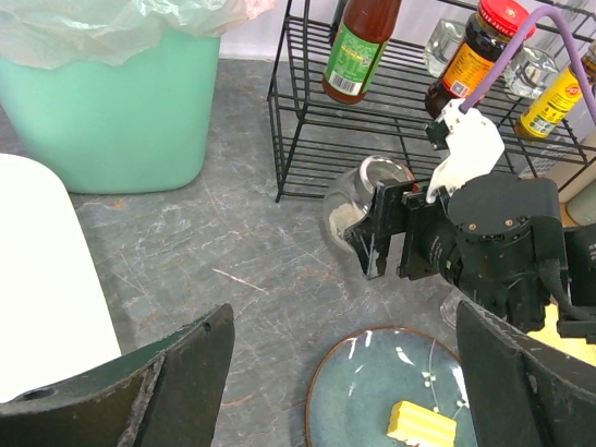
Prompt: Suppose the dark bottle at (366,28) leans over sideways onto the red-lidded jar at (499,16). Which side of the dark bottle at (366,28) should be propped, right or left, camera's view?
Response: right

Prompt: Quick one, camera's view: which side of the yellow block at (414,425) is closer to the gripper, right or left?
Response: left

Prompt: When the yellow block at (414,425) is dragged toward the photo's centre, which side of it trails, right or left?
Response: right

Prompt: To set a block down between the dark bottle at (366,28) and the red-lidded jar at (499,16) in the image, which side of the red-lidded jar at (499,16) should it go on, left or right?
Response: left

